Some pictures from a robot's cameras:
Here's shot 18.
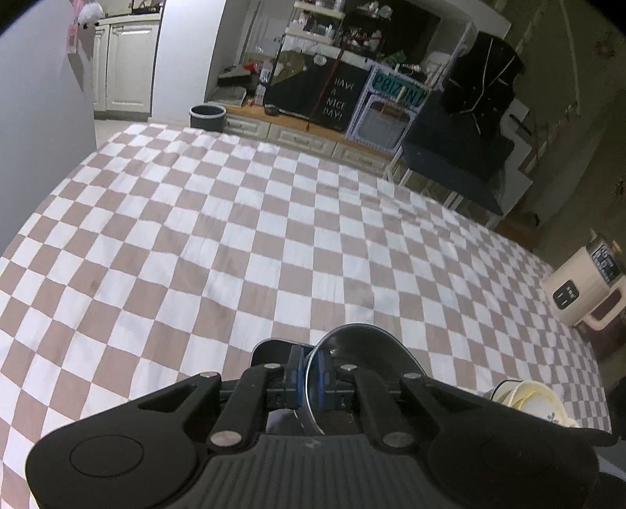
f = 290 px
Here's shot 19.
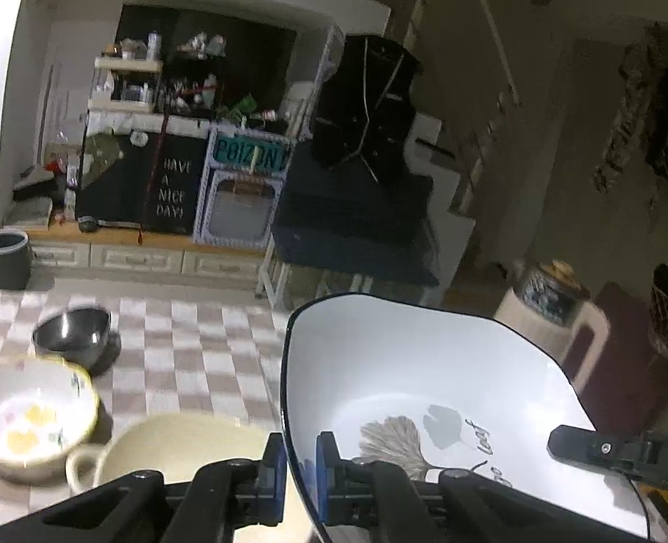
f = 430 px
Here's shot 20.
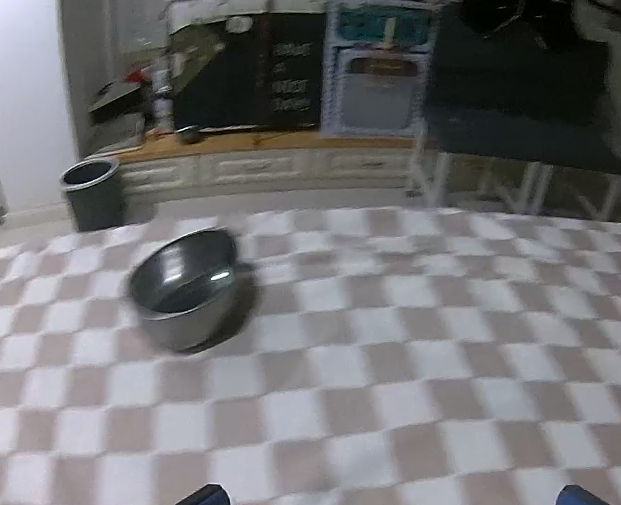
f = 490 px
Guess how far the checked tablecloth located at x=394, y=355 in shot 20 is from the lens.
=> It's roughly 35.4 centimetres from the lens.
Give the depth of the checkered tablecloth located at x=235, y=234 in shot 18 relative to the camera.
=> I'd say 33.8 centimetres.
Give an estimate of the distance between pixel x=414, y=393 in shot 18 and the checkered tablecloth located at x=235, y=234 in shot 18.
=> 29.9 centimetres or so.
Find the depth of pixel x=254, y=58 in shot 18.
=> I'd say 169.6 centimetres.
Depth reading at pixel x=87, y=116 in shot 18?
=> Depth: 65.9 centimetres.
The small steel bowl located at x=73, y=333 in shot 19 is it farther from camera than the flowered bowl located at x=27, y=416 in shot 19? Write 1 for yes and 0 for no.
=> 1
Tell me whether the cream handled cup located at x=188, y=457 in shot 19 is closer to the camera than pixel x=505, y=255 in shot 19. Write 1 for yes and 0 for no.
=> 1
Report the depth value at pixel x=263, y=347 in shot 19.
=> I'd estimate 57.5 centimetres.
